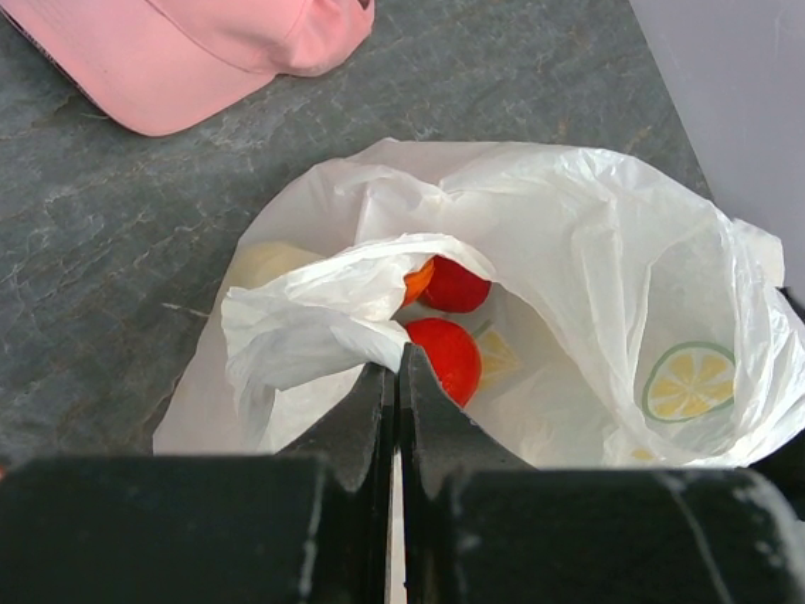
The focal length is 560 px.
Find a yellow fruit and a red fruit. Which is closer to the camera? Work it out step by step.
Yellow fruit: pixel (690, 382), depth ≈ 29.4 cm
Red fruit: pixel (451, 350), depth ≈ 43.4 cm
Comparison: 29.4 < 43.4
Closer: yellow fruit
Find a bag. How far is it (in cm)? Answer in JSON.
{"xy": [641, 342], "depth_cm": 31.0}
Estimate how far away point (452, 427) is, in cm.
9.1
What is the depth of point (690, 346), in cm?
29.4
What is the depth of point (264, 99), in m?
0.452
